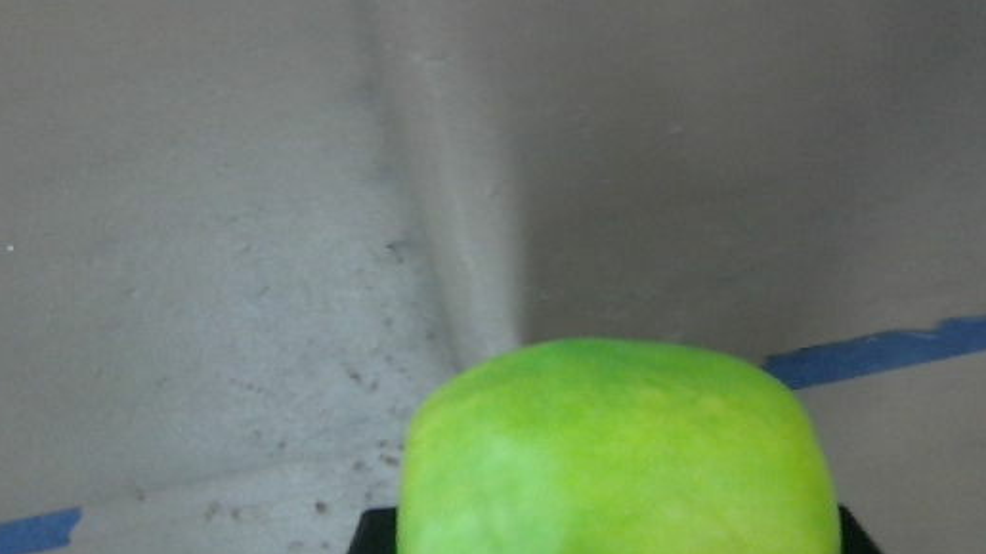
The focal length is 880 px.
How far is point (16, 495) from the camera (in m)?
0.232
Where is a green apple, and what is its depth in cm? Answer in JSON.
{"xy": [620, 511], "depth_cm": 11.6}
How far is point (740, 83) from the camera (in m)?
0.208
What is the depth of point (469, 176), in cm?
21.3
